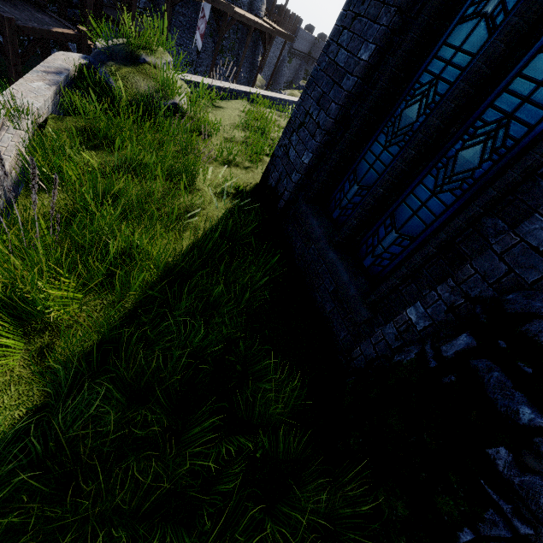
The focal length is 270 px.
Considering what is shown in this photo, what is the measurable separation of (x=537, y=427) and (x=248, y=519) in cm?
206

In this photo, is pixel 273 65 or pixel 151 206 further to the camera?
pixel 273 65

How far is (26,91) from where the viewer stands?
4.89m

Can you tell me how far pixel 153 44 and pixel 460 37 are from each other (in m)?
7.38

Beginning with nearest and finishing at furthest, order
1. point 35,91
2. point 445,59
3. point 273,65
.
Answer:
point 445,59
point 35,91
point 273,65

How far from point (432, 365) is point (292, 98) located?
1662 centimetres

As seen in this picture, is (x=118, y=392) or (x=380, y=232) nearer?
(x=118, y=392)

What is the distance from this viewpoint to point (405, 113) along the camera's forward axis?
10.9 ft

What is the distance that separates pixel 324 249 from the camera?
4.01 metres

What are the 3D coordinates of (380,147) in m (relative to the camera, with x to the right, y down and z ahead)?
(1.44, -1.63, 3.61)

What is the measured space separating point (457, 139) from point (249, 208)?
3240 millimetres

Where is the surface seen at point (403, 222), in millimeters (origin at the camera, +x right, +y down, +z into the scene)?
(1565, -580, 3255)

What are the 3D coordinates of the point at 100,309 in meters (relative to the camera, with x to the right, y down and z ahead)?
(-1.83, 0.40, 2.93)

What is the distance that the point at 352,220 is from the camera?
11.9ft

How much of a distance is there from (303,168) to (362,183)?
1.13 metres

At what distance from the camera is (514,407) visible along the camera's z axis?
1.77 metres

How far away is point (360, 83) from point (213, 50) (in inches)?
1012

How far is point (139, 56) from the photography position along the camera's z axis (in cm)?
643

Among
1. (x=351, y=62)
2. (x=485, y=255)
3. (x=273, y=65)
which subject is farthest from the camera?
(x=273, y=65)

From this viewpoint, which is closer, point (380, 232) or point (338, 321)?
point (380, 232)

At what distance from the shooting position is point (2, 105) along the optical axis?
164 inches

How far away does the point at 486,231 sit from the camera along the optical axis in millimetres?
2433

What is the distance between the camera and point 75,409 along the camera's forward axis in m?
2.19
